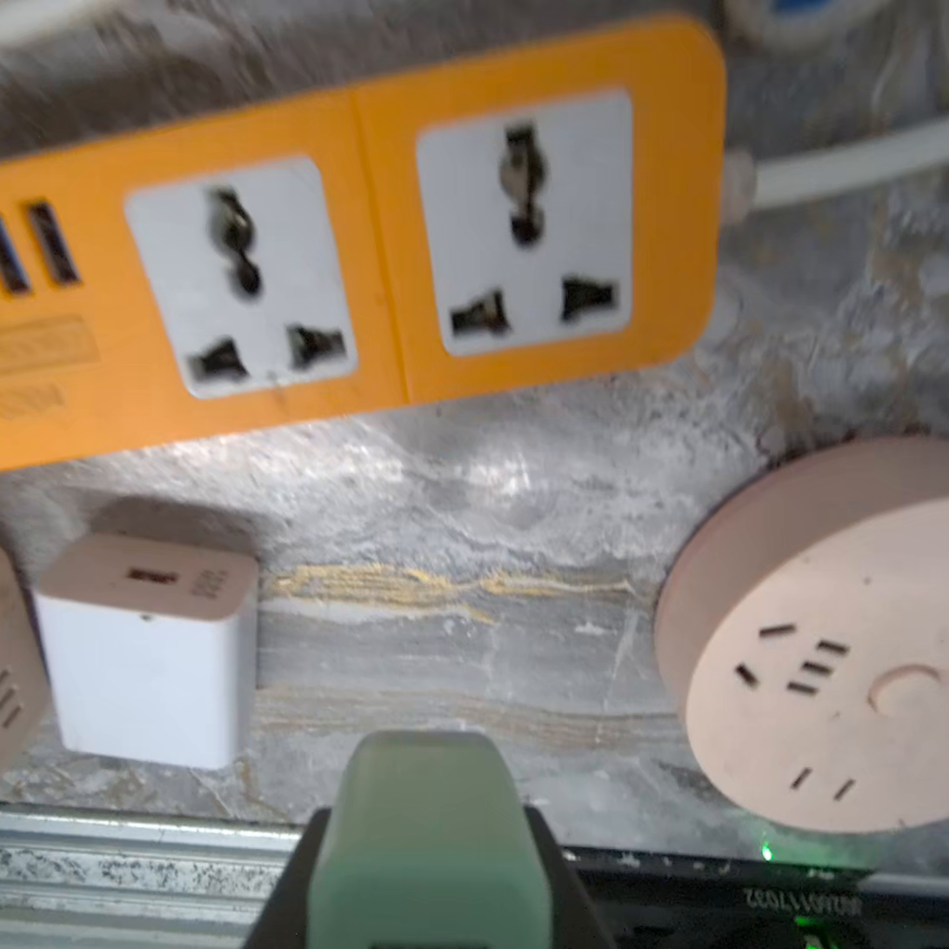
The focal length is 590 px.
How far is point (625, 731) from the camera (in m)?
0.190
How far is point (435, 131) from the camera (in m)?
0.098
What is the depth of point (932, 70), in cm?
11.3
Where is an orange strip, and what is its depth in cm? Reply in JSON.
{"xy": [272, 243], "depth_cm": 10.5}
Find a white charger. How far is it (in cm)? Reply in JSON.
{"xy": [149, 669], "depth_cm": 14.9}
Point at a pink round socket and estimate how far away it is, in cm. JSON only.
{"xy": [905, 650], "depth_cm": 13.5}
